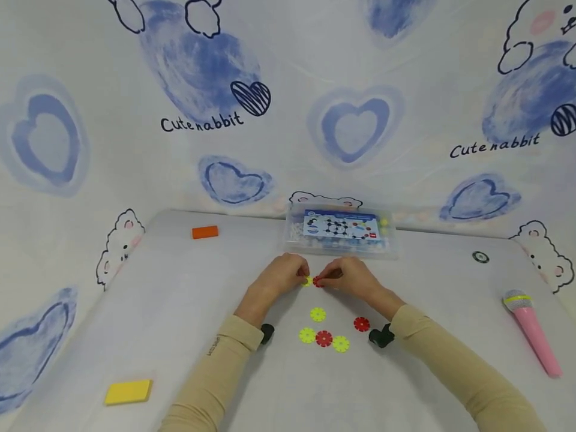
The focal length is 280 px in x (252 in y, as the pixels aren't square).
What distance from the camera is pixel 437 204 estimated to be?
70.7cm

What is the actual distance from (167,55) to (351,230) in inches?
20.67

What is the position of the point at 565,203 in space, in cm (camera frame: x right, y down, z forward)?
(63.4, -3.1, 59.0)

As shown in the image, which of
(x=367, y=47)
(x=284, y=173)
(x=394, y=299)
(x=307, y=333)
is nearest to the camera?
(x=367, y=47)

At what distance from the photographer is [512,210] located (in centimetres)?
69.9

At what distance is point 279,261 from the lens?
544mm

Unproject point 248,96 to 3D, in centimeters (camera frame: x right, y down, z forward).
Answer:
(-6.8, -23.1, 49.2)

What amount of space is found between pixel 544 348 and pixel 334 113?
0.643m

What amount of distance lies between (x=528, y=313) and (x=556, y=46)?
0.554m

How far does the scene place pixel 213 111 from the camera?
1.720 ft

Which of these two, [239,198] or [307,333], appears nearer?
[307,333]

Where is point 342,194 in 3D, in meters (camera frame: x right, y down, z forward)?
(0.139, -0.062, 0.700)

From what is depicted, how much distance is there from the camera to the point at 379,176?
0.638 m

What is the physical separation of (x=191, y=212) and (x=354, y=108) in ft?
1.689

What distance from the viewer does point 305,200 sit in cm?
74.5

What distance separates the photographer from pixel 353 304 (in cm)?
55.9

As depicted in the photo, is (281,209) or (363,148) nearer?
(363,148)

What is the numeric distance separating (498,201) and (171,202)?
84.5 cm

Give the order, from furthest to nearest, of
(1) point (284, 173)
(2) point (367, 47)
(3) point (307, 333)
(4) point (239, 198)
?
(4) point (239, 198) → (1) point (284, 173) → (3) point (307, 333) → (2) point (367, 47)

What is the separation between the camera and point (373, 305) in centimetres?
50.0

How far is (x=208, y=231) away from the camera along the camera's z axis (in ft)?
2.379

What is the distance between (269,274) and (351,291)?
16.8 centimetres

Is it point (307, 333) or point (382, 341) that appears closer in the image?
point (382, 341)
